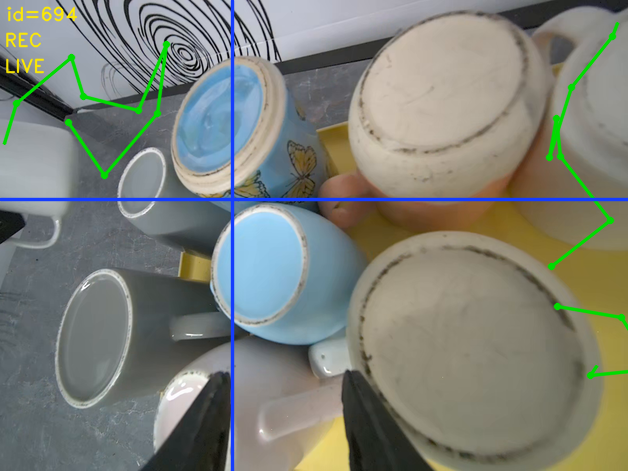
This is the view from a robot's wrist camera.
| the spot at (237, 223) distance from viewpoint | 0.135m |
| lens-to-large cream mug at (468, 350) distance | 0.098m |
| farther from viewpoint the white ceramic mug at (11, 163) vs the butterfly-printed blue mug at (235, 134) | the white ceramic mug |
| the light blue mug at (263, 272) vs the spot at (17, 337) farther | the spot at (17, 337) |
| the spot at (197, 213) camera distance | 0.196m |
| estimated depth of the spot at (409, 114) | 0.126m |
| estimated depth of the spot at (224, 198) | 0.145m |
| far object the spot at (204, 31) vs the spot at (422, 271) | the spot at (204, 31) |
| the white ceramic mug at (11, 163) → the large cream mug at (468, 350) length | 0.377m |
